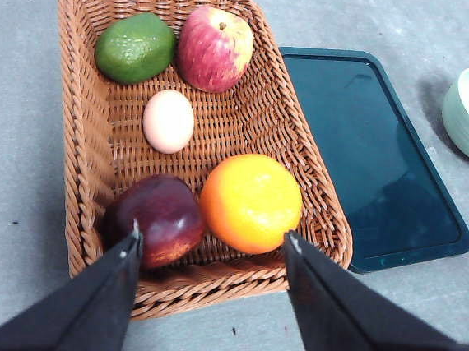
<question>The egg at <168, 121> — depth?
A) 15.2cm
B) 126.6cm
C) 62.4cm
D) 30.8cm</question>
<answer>D) 30.8cm</answer>
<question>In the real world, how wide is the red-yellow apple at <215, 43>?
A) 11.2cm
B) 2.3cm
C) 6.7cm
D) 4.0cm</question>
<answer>C) 6.7cm</answer>
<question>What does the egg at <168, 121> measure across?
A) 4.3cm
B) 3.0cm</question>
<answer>A) 4.3cm</answer>
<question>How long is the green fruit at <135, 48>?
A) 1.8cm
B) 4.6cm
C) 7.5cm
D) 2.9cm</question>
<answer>C) 7.5cm</answer>
